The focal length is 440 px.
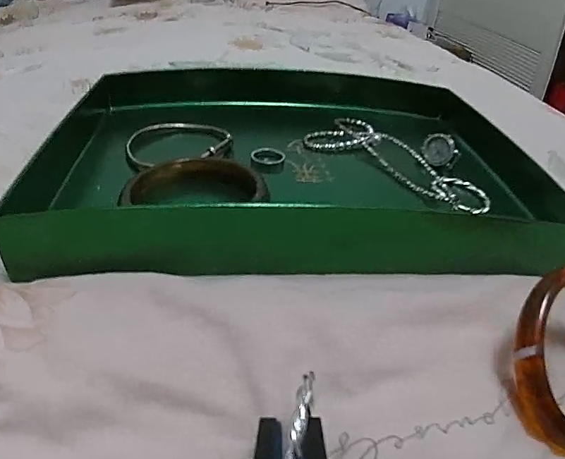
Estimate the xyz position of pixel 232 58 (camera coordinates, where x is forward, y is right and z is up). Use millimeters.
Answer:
(484, -58, 205)

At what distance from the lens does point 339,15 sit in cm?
101.9

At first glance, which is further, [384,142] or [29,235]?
[384,142]

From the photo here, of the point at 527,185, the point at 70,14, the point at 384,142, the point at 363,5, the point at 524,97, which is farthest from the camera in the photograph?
the point at 363,5

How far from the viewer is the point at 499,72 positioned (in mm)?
1402

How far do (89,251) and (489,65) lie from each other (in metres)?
1.686

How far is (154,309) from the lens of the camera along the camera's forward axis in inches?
6.13

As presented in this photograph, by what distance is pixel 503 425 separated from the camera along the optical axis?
128mm

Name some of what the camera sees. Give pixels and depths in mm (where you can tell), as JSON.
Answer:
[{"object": "green tray", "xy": [296, 249], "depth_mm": 176}, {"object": "amber bangle", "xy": [536, 362]}, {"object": "twisted silver bangle", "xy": [302, 404]}]

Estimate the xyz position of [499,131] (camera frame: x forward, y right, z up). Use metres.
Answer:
(0.292, 0.160, 0.080)

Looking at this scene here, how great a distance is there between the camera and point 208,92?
344mm

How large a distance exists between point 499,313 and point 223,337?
0.121 m

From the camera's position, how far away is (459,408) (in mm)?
133

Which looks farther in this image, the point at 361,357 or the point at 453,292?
the point at 453,292

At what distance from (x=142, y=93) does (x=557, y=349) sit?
33.8 cm

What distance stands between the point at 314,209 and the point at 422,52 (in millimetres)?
680

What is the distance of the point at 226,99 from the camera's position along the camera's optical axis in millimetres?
349

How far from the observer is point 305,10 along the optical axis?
101.2cm
